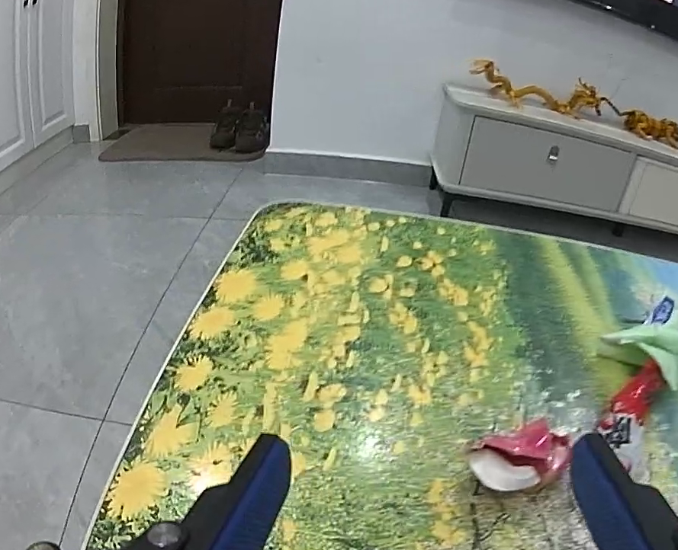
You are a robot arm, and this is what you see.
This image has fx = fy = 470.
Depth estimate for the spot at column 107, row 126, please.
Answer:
About 214 centimeters
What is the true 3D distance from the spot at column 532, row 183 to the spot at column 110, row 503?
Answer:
About 145 centimeters
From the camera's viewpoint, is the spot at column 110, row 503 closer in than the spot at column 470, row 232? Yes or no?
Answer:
Yes
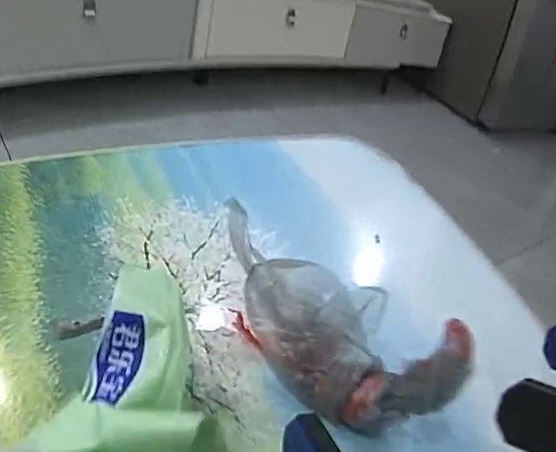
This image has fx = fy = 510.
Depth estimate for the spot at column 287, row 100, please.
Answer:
About 165 centimeters
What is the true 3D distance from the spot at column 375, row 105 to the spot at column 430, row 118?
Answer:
About 26 centimeters
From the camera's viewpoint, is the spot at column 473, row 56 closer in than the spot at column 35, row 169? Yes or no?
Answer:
No
